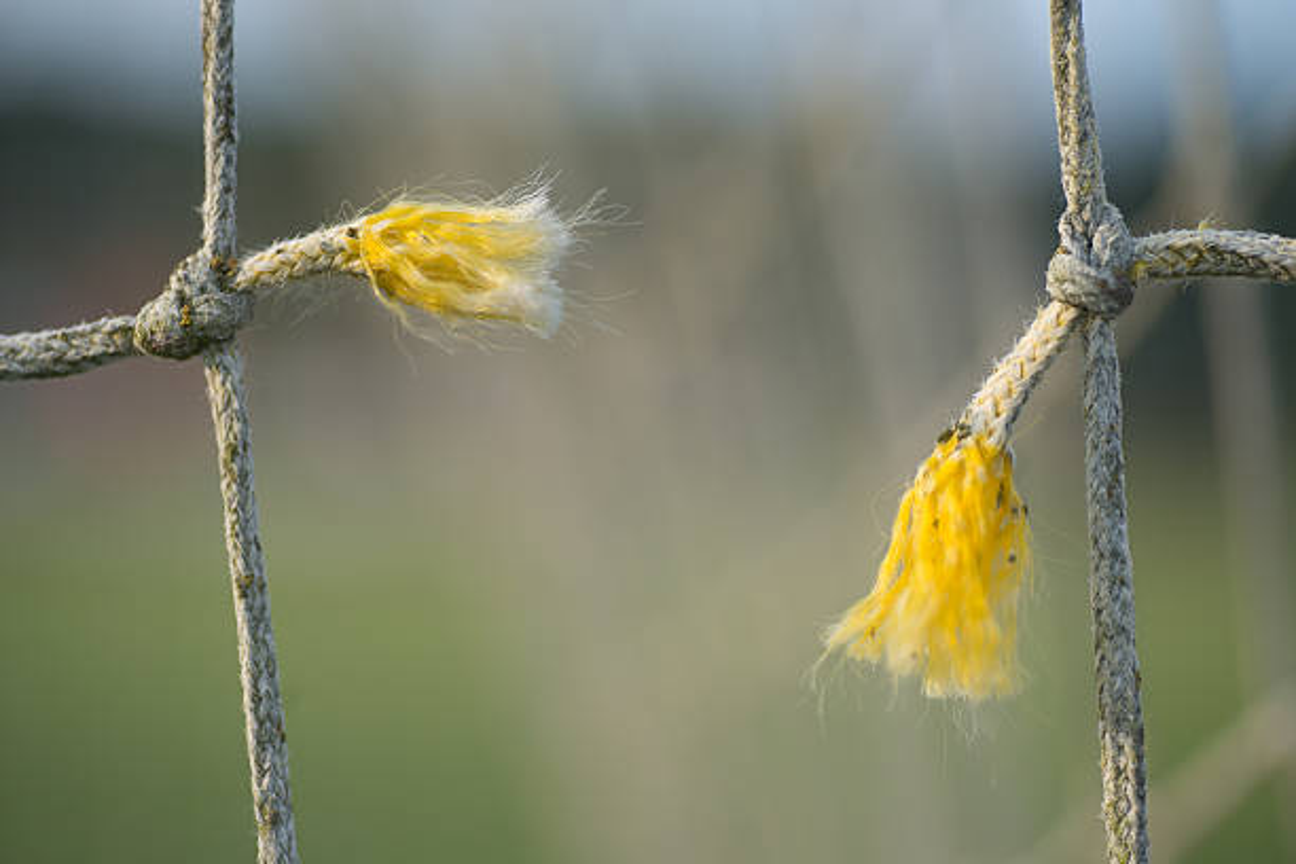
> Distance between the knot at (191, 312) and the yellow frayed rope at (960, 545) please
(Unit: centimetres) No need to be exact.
9 cm
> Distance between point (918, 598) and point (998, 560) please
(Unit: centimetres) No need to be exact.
1 cm
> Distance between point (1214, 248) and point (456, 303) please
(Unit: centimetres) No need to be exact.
8 cm
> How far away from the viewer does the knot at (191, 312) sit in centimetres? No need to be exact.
23 cm
